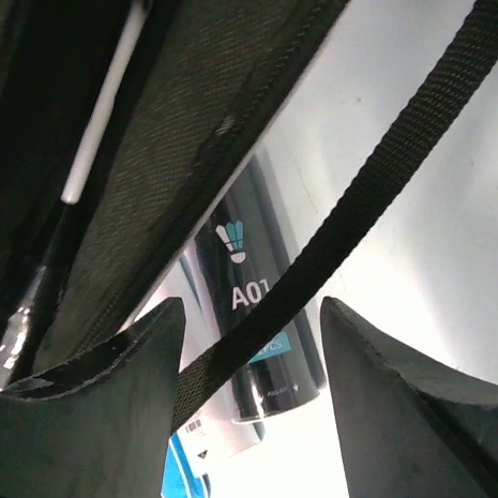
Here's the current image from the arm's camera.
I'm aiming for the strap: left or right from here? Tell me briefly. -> Looks like right.
